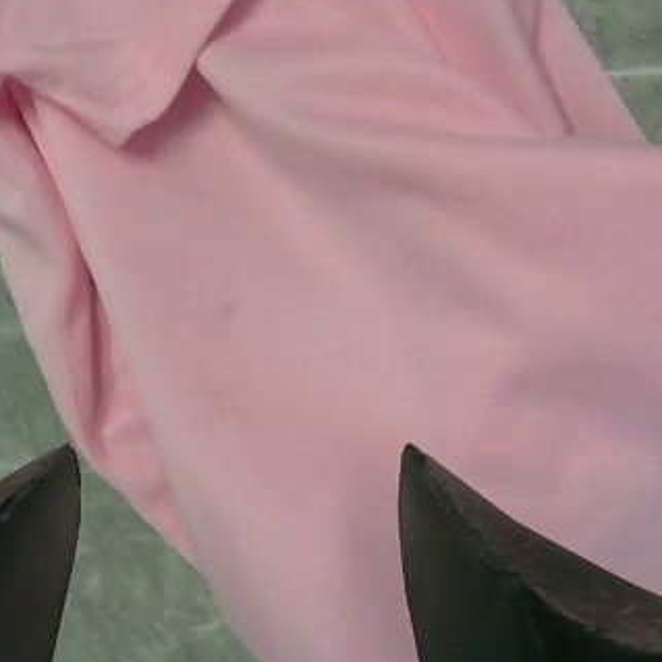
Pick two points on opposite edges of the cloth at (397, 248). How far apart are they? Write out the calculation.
Physical size ~ 20.4 cm
Edge pixels: (119, 489), (603, 72)
Apparent size = sqrt((603 - 119)**2 + (489 - 72)**2) = 639 px
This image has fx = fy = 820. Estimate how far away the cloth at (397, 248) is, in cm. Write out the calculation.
Distance = focal length * physical size / apparent size = 820 * 20.4 / 639 = 26.2 cm
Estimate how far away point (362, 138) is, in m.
0.228
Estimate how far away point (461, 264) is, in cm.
22.7
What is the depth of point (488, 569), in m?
0.090
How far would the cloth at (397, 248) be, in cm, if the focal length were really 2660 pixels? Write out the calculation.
Distance = focal length * physical size / apparent size = 2660 * 20.4 / 639 = 84.9 cm
